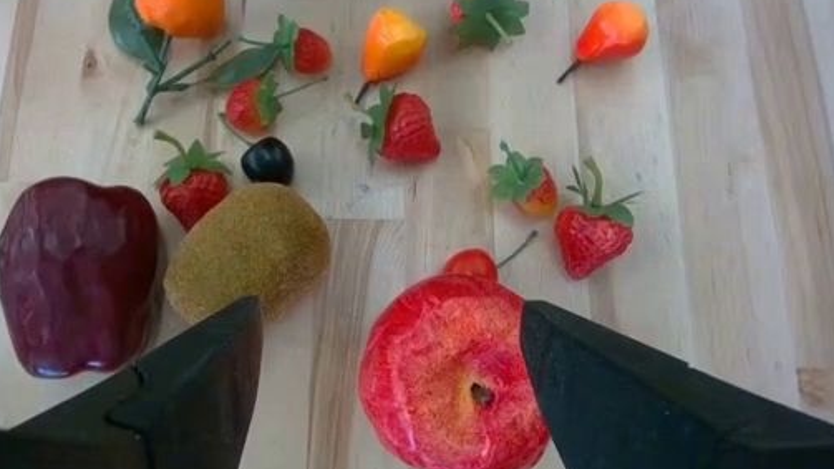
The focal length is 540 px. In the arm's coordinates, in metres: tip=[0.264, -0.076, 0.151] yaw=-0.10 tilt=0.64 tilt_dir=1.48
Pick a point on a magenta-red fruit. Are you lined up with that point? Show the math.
Magenta-red fruit: at (455, 375)
Where the gripper would land if lowered straight down: (375, 351)
Gap right in the picture ≈ 0.027 m
Gap up in the picture ≈ -0.008 m
Picture right, in the arm's axes = (cos(yaw), sin(yaw)) = (cos(-0.10), sin(-0.10)) = (0.995, -0.100)
Picture up, in the arm's axes = (-sin(yaw), cos(yaw)) = (0.100, 0.995)
Move = gap right × picture right + gap up × picture up = 0.027 × (0.995, -0.100) + (-0.008) × (0.100, 0.995) = (0.026, -0.011) m
New position = tip + move = (0.264, -0.076) + (0.026, -0.011) = (0.290, -0.087) m
Distance to move = √(0.026² + (-0.011)²) = 0.028 m
Lined up (within 0.02 m)? 0.028 ≥ 0.02, so no
